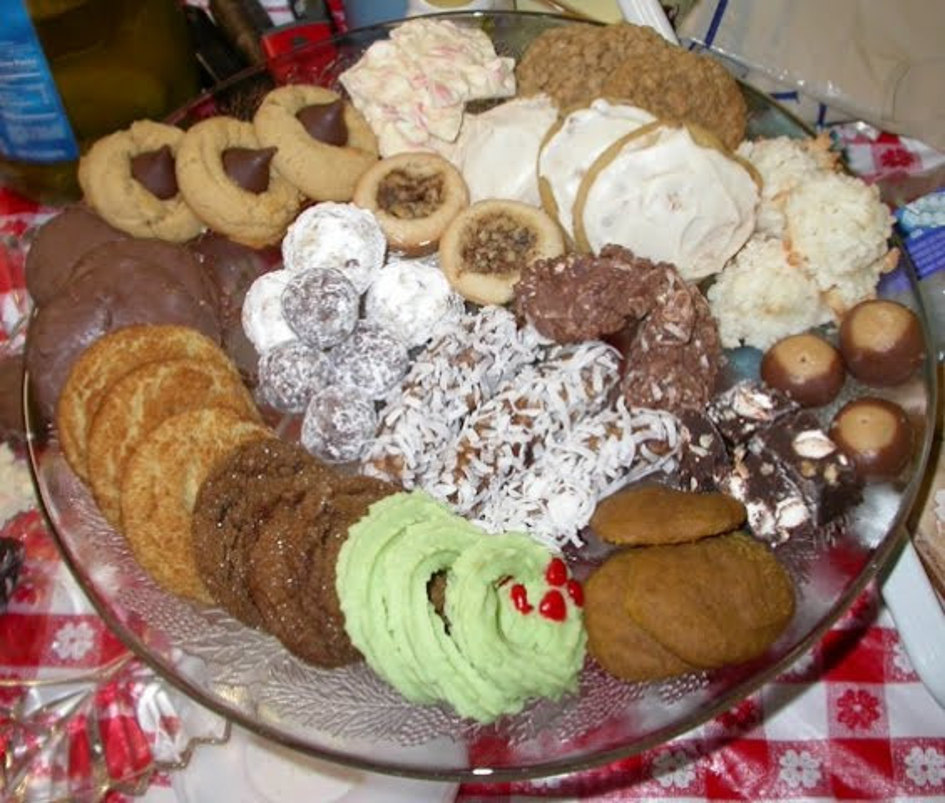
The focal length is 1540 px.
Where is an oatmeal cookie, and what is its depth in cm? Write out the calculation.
Location: (582, 59)
Edge pixels: (517, 81), (659, 35)
Size in the image = √((659 - 517)² + (81 - 35)²) = 149 px
True size ≈ 6.3 cm
Depth = focal length × true size / size in the image = 1540 × 6.3 / 149 = 65.1 cm
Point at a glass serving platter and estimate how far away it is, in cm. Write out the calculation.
Location: (360, 695)
Edge pixels: (86, 588), (895, 547)
Size in the image = √((895 - 86)² + (588 - 547)²) = 810 px
True size ≈ 28.8 cm
Depth = focal length × true size / size in the image = 1540 × 28.8 / 810 = 54.8 cm
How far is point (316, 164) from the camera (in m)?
0.651
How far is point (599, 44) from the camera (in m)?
0.651
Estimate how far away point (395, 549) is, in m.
0.514
